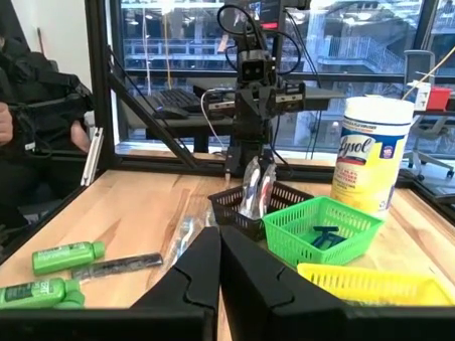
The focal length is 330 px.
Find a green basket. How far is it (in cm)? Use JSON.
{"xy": [291, 222], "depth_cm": 53.6}
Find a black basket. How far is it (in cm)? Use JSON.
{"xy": [287, 196], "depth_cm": 61.6}
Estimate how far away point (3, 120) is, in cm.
55.3
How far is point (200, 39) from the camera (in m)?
3.378
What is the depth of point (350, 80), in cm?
340.4
